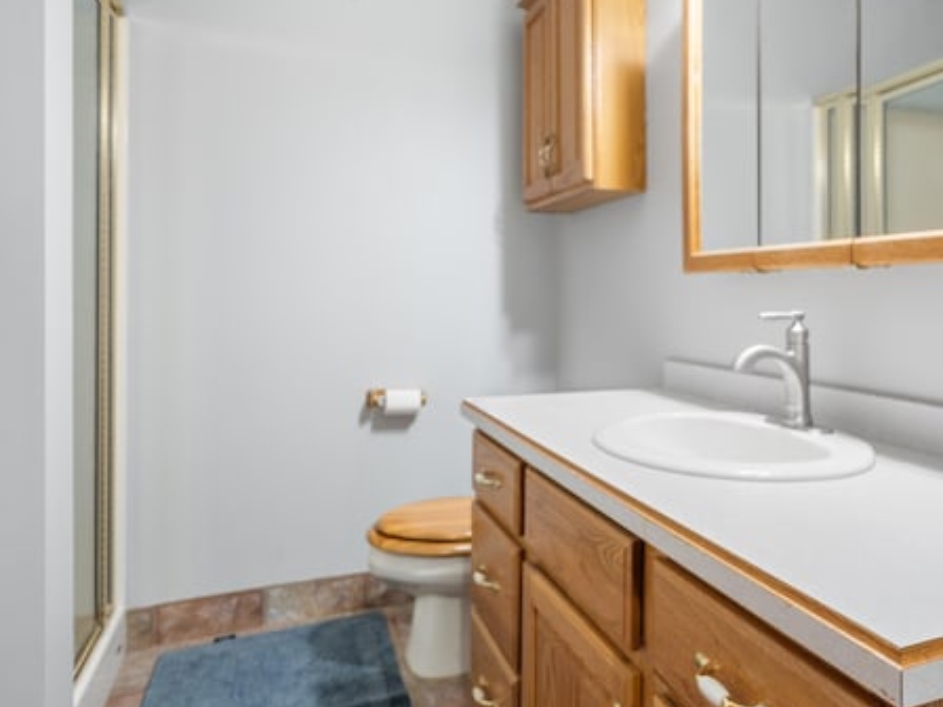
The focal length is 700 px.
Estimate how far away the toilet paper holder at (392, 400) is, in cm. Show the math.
Edges: (364, 400), (426, 401)
True span ≈ 21.2 cm
Span in the image = √((426 - 364)² + (401 - 400)²) = 62 px
Depth = focal length · true span / span in the image = 700 · 21.2 / 62 = 239.4 cm
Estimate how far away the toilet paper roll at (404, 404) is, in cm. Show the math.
Edges: (382, 402), (426, 402)
True span ≈ 15.0 cm
Span in the image = 426 - 382 = 44 px
Depth = focal length · true span / span in the image = 700 · 15.0 / 44 = 238.6 cm
